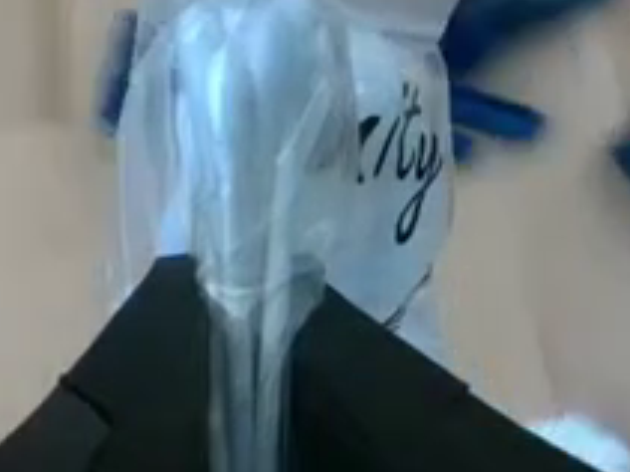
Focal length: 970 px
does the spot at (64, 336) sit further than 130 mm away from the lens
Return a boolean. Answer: True
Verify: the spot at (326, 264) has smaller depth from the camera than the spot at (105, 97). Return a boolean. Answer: True
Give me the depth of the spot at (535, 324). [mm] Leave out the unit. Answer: 300
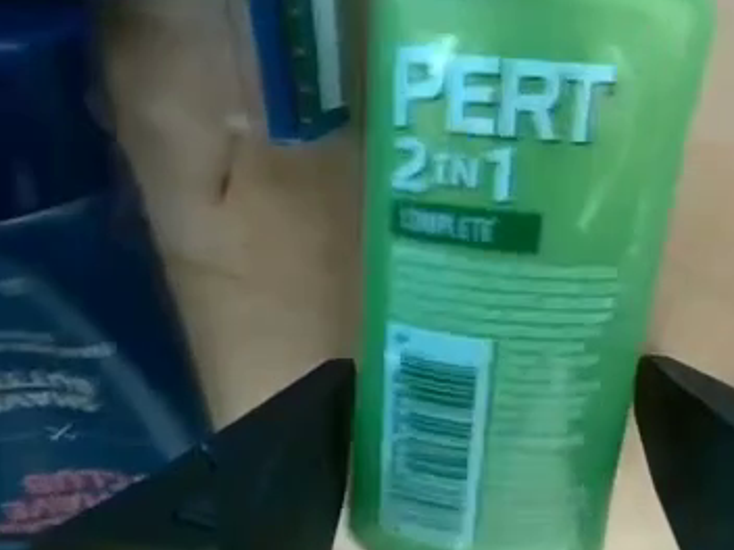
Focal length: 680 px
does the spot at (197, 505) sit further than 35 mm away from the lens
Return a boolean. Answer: True
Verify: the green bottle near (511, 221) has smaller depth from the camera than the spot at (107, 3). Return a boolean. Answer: True
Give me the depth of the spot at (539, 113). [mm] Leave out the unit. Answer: 65
